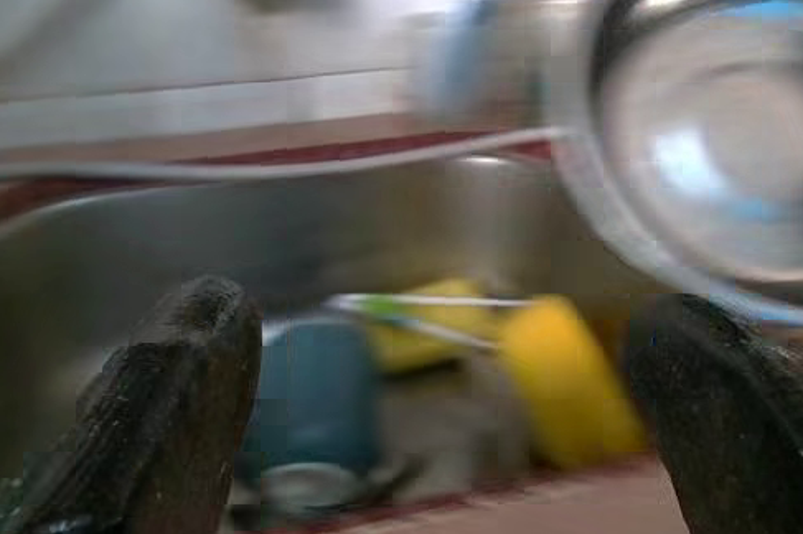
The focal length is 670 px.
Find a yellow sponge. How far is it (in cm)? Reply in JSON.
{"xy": [584, 419], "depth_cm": 36.3}
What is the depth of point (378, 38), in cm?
54.2
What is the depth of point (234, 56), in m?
0.52
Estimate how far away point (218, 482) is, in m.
0.08
